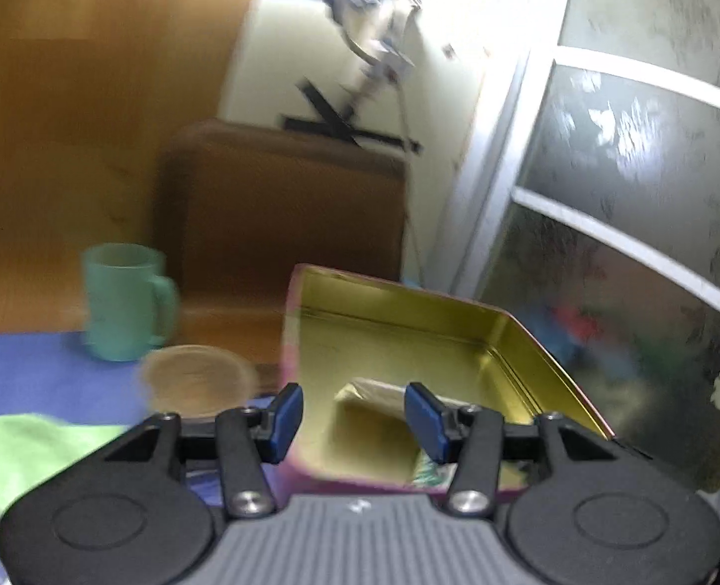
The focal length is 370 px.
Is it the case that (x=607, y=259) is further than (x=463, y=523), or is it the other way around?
(x=607, y=259)

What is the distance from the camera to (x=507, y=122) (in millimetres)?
563

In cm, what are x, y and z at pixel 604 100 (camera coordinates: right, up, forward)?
(38.6, 30.7, 43.1)

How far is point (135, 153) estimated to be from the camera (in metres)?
0.339

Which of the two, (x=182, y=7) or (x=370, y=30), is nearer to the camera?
(x=182, y=7)

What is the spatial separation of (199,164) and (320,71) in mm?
194

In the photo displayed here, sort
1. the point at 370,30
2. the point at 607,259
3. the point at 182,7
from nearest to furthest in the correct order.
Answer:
the point at 182,7, the point at 370,30, the point at 607,259

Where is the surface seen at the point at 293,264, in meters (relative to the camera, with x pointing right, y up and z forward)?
(-0.088, 0.037, 0.483)

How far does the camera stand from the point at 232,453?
0.075 meters

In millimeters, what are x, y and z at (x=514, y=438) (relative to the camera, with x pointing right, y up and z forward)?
(41, -38, 87)

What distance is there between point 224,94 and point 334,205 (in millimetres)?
205

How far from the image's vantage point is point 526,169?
22.08 inches

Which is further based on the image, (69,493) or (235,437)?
(235,437)

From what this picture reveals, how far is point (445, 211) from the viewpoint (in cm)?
64.1

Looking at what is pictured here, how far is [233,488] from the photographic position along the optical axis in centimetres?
6.1

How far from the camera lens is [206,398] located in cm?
22.9

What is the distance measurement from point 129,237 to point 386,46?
38.8 cm

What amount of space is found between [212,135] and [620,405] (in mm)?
663

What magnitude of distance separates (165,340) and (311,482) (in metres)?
0.256

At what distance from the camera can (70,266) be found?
1.121 ft

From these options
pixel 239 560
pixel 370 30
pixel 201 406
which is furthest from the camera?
pixel 370 30

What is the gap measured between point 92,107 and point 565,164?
2.144 feet

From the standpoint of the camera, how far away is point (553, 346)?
1.763 feet
